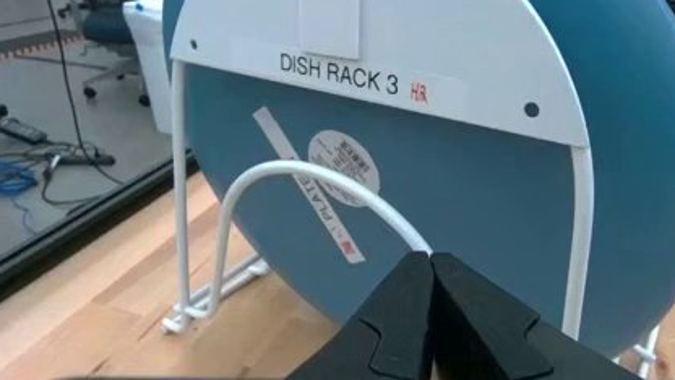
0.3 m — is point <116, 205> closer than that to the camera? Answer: nope
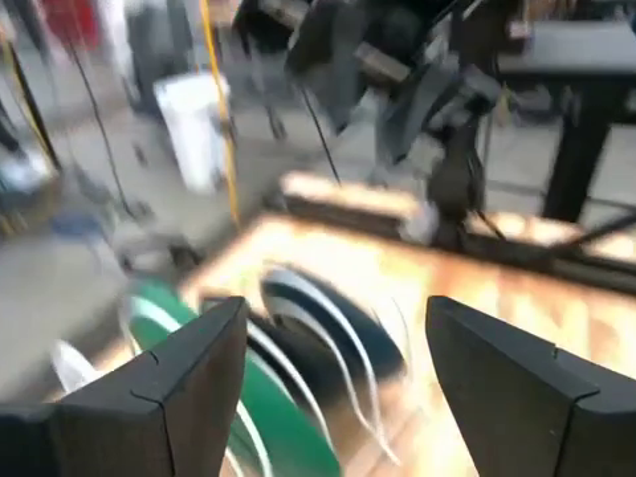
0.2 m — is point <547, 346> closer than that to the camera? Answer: yep
